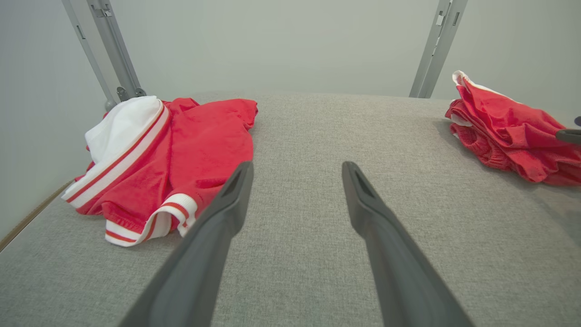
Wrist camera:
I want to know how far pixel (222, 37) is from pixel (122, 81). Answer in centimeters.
40.6 cm
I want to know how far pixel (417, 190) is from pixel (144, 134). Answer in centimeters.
30.7 cm
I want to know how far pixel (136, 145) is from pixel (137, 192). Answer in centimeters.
5.9 cm
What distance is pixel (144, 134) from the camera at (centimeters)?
24.9 cm
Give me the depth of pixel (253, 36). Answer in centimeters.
68.5 cm
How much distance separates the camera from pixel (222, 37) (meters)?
0.693 m
